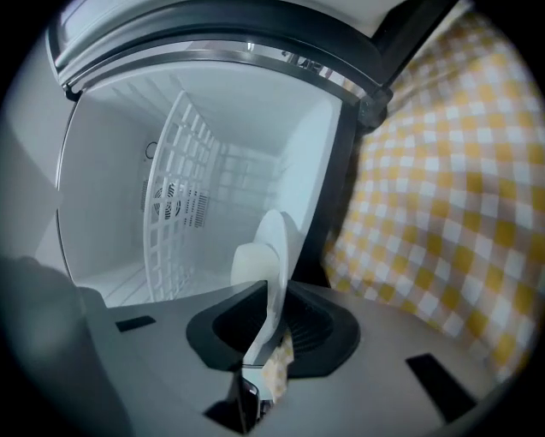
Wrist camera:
What depth does the camera see pixel (162, 206) at, in cm? No need to be exact. Say it as you would aloud. -> Fifteen centimetres
is pixel (352, 261) behind the fridge @ (213, 128) depth-wise
True or false? -> False
Verify: pixel (216, 122) has smaller depth from the camera than pixel (322, 152). True or false? -> False
What's the depth to pixel (191, 183), in cm? No need to be exact. Say it as you would aloud. -> Twenty-two centimetres
Which is farther from the spot the photo was taken from, pixel (159, 241) or pixel (375, 269)? -> Pixel (159, 241)
What is the direct line distance between pixel (191, 183) and the fridge @ (213, 128), in cm? No need to be exact. Say it as you would aloud. -> Eleven centimetres
